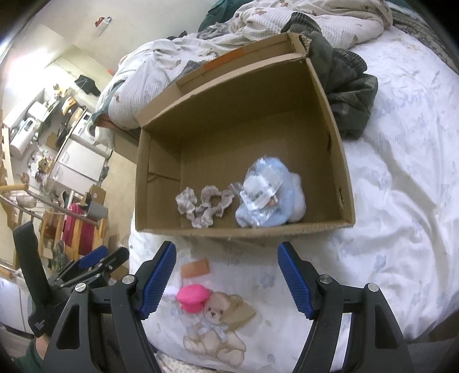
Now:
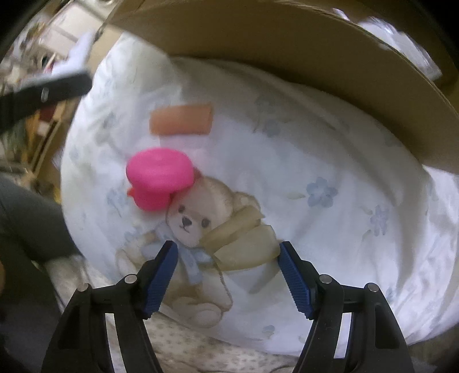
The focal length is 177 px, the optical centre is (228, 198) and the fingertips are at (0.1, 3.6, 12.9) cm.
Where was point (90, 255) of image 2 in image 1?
[166, 346]
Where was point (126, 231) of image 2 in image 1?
[186, 326]
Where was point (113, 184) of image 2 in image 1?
[173, 305]
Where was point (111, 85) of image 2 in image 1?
[148, 247]
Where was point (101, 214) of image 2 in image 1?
[169, 321]
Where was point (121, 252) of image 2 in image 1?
[185, 337]
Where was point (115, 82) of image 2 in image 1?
[151, 246]
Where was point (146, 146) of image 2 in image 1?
[183, 285]
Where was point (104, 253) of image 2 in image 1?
[175, 341]
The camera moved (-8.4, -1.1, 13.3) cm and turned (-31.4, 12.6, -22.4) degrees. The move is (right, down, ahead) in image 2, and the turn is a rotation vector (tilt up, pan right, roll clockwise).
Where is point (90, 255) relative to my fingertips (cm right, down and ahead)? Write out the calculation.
Same point in image 1: (166, 346)
Lens distortion: too large to triangulate
Depth by eye ≈ 15.7 cm
Right of the camera ≈ -16.5 cm
Down from the camera ≈ 6.8 cm
Offset = (right, down, depth) - fingertips = (-16.5, 6.8, 15.7) - (0.1, 3.6, 12.9) = (-16.6, 3.2, 2.8) cm
Would the fingertips close on that exact spot? no
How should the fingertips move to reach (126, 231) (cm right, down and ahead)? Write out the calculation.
Same point in image 1: (186, 326)
Lens distortion: too large to triangulate
Depth by eye ≈ 13.6 cm
Right of the camera ≈ -9.0 cm
Down from the camera ≈ 2.9 cm
Offset = (right, down, depth) - fingertips = (-9.0, 2.9, 13.6) - (0.1, 3.6, 12.9) = (-9.1, -0.7, 0.7) cm
Would the fingertips close on that exact spot? no
